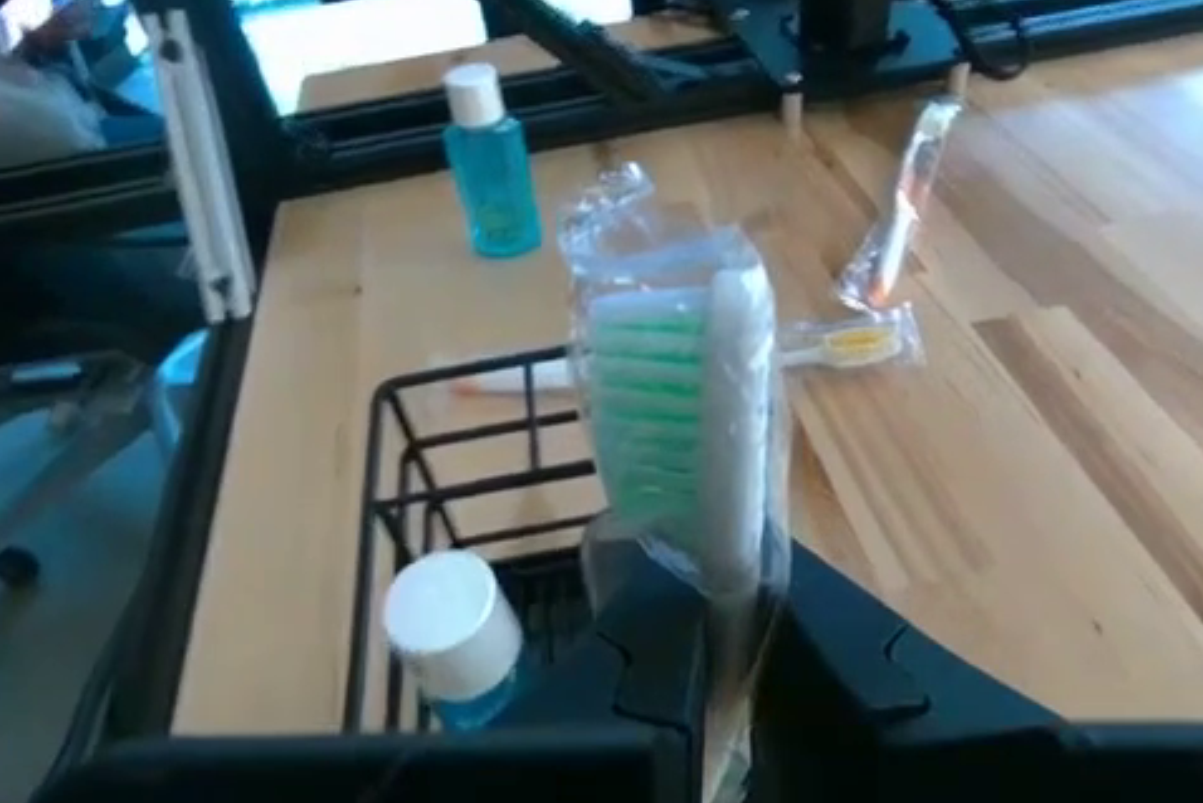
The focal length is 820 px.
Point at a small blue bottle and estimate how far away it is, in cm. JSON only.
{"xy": [489, 157], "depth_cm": 37.7}
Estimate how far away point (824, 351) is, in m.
0.336
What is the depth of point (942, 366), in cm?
33.3
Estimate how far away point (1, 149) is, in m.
0.963
